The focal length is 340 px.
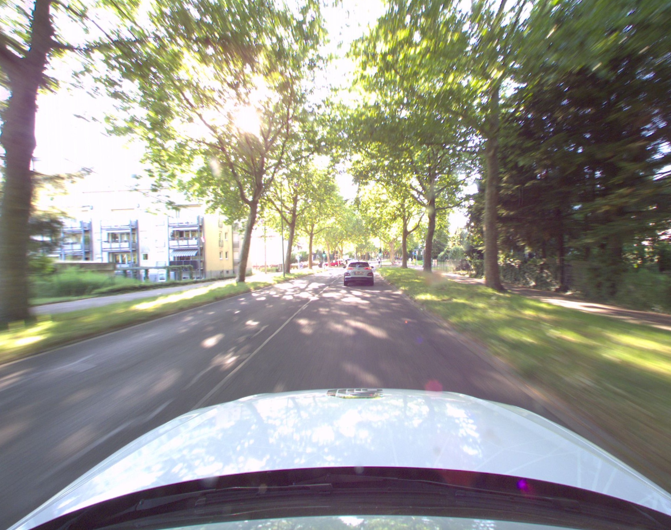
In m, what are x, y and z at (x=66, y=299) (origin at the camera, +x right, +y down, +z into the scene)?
(-13.16, 1.66, 17.47)

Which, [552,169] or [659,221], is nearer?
[659,221]

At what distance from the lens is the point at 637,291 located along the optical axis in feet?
42.0

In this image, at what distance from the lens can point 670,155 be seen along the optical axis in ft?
29.9

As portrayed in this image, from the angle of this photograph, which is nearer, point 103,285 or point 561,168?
point 561,168

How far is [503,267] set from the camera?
25171mm

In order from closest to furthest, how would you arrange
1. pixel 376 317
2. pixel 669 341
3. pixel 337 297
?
1. pixel 669 341
2. pixel 376 317
3. pixel 337 297

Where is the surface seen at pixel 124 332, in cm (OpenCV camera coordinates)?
(-459, 146, 773)

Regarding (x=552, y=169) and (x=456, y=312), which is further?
(x=552, y=169)

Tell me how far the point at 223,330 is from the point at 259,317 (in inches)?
72.4

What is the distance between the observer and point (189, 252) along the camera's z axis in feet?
140

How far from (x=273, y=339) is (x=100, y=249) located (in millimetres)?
46393

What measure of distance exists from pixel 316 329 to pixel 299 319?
1438mm

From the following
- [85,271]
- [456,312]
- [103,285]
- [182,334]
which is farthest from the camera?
[85,271]

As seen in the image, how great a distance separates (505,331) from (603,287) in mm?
12302

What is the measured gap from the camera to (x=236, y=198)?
83.0 feet

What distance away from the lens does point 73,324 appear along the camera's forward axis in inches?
320

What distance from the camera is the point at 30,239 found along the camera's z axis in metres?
8.36

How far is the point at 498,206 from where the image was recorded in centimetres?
1571

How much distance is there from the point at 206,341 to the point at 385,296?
28.8 ft

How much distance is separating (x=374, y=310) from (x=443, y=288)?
6095mm

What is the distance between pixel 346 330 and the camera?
292 inches

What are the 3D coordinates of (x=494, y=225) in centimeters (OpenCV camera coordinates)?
(656, -160, 1377)
